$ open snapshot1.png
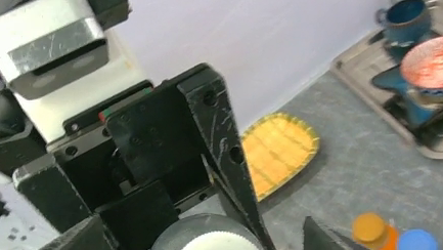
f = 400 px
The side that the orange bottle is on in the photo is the right.
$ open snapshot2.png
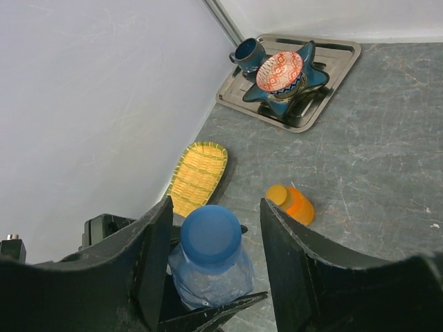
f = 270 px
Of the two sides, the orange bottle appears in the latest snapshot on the right.
